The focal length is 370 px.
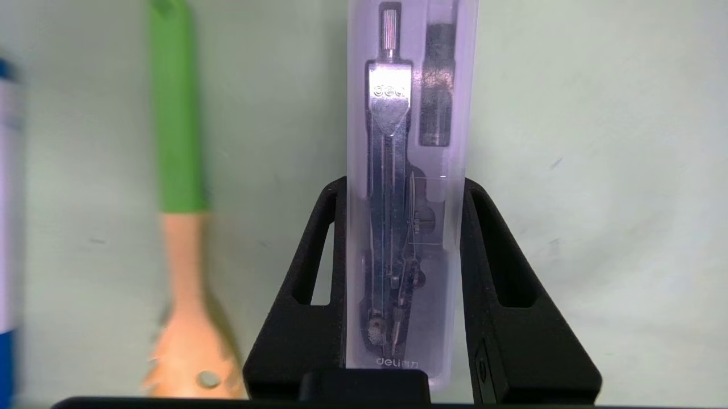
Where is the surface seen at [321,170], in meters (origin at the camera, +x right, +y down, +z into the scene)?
(-0.018, -0.014, 0.142)

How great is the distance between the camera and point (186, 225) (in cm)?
13.5

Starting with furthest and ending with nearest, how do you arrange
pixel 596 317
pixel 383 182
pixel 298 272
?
pixel 596 317
pixel 383 182
pixel 298 272

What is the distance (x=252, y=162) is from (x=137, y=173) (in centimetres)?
4.6

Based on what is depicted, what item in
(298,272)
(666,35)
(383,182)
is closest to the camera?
(298,272)

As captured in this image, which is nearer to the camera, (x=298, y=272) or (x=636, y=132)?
(x=298, y=272)

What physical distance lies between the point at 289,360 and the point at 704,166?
0.544ft

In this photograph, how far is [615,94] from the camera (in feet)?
0.443

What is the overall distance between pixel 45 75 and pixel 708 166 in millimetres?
252

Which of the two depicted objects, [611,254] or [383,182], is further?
[611,254]

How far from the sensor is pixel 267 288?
15.1cm

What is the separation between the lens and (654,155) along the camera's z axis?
0.139 metres

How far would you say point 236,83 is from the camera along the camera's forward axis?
13.6 cm

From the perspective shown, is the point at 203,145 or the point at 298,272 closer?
the point at 298,272

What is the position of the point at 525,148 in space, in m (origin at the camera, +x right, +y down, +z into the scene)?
(0.060, -0.022, 0.139)

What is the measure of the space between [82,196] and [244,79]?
0.081 meters

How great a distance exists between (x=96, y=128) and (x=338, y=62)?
0.096 meters

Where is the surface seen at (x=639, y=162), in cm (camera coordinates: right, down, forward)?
(10.4, -1.7, 13.9)

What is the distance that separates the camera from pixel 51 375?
160mm

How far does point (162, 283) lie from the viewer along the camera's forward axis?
0.497 feet

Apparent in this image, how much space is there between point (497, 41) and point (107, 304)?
0.614 feet

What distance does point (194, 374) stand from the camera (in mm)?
150

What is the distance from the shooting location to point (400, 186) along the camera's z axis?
10.6 centimetres
